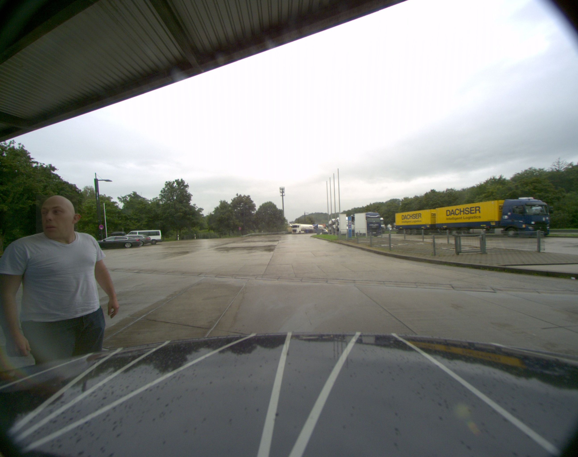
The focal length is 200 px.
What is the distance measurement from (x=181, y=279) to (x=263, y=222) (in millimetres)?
59664

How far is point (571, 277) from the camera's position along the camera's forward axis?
538 centimetres

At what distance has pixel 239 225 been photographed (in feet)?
181

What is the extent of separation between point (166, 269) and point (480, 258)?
44.5 ft

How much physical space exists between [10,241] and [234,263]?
920 centimetres

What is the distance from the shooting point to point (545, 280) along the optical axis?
5.52 metres

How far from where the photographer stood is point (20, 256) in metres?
1.32

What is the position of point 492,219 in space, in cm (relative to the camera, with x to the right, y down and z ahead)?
(2208, -125, 2221)

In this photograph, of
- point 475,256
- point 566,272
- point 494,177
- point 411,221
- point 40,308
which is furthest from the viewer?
point 494,177

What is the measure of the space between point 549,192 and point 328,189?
120 feet

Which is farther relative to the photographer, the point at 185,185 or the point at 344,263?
the point at 185,185

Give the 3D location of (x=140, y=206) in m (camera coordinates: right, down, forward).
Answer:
(-28.31, -4.55, 38.43)

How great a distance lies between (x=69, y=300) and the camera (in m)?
1.52

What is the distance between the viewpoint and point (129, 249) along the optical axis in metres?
21.2

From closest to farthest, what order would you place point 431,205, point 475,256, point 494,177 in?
point 475,256 → point 494,177 → point 431,205

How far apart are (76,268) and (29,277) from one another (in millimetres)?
239

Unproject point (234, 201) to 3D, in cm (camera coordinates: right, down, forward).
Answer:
(-1586, -837, 5812)

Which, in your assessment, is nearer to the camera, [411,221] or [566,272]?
[566,272]

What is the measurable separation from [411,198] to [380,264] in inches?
2281

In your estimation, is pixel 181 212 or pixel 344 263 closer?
pixel 344 263

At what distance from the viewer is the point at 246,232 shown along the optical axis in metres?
56.9

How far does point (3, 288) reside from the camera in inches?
49.9

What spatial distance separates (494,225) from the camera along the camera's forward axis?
2211 cm
